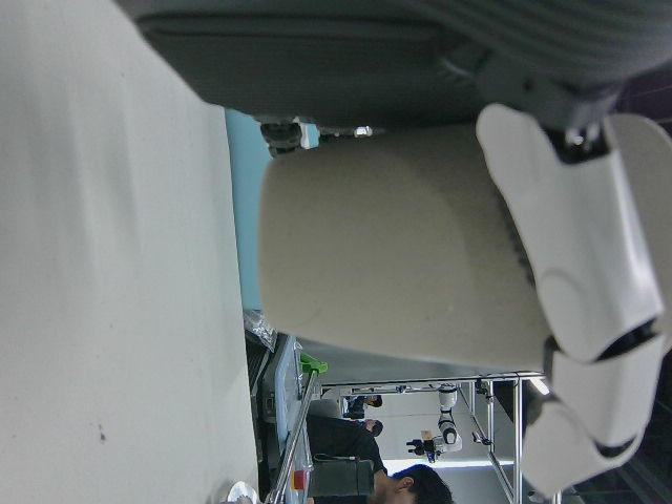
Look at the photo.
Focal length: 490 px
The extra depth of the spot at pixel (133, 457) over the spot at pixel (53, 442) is 7.4 cm.
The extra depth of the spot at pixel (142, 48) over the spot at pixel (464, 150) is 22.1 cm.
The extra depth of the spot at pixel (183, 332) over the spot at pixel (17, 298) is 18.0 cm.
